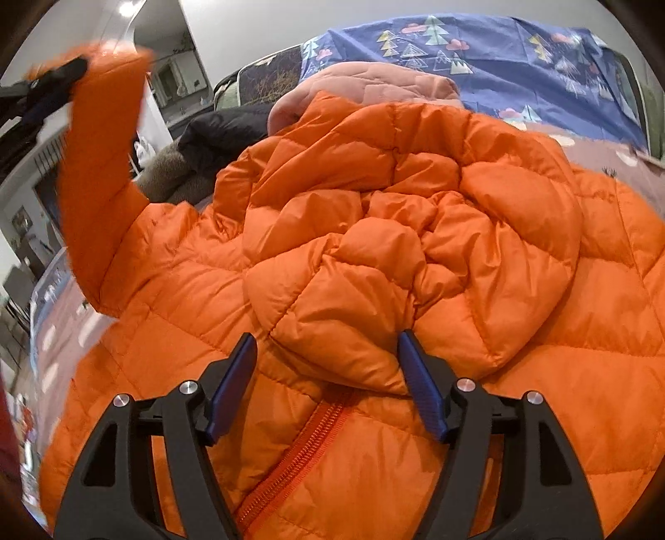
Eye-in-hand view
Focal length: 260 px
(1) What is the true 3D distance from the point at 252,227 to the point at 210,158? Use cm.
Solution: It comes to 20.9 centimetres.
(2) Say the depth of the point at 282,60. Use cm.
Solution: Approximately 91.8 centimetres.
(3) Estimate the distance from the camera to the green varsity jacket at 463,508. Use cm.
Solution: I don't see the green varsity jacket anywhere in the frame.
